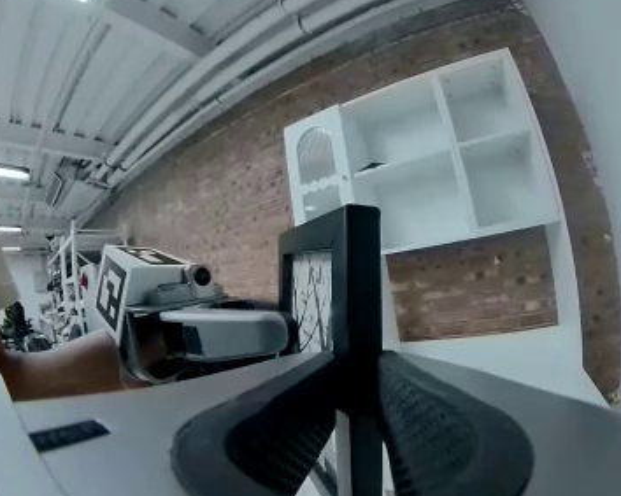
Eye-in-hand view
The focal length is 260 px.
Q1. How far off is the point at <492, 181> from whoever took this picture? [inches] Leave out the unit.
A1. 36.0

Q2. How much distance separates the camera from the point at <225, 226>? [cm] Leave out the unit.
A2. 196.2

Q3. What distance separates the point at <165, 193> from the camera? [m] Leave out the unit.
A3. 2.490

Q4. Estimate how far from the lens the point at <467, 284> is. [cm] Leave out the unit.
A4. 106.2

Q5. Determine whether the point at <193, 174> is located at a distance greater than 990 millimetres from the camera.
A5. yes

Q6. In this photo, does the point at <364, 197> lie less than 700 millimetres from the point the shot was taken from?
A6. no

